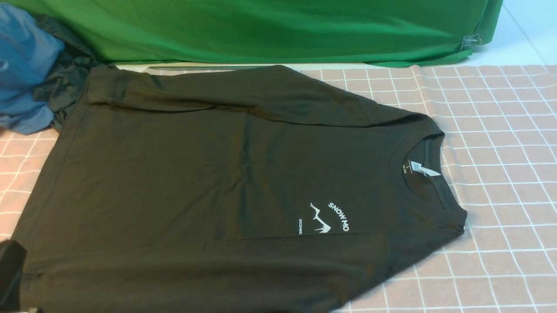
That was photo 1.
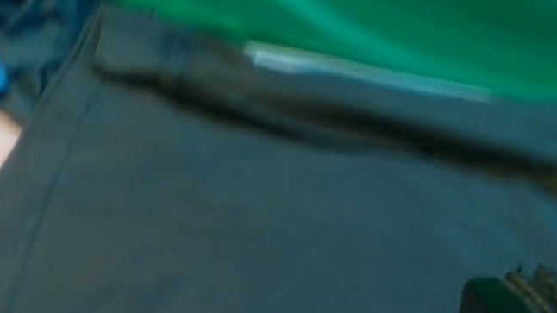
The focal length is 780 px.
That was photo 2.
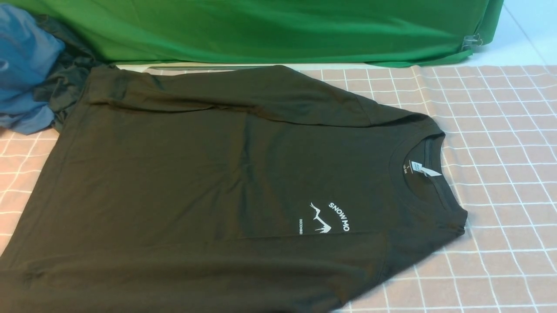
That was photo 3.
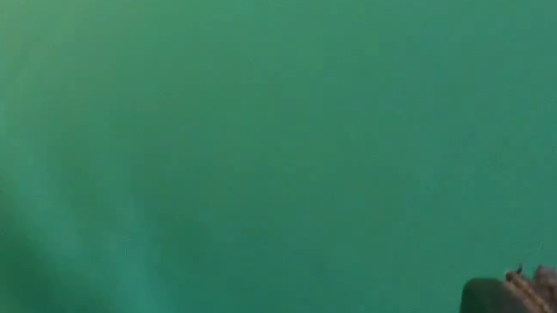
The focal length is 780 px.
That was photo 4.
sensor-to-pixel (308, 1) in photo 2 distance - 67 centimetres
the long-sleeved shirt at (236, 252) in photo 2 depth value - 41 centimetres
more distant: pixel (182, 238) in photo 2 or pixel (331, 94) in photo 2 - pixel (331, 94) in photo 2
